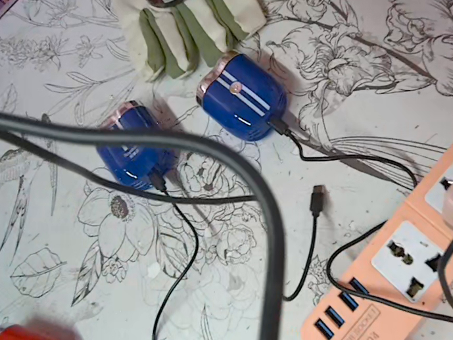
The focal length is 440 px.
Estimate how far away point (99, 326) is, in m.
0.353
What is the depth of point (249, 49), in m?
0.402
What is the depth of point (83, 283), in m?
0.373
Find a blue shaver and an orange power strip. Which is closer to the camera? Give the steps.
Blue shaver: at (241, 97), depth: about 34.7 cm
Orange power strip: at (396, 268), depth: about 26.6 cm
Comparison: 26.6 < 34.7
Closer to the camera: orange power strip
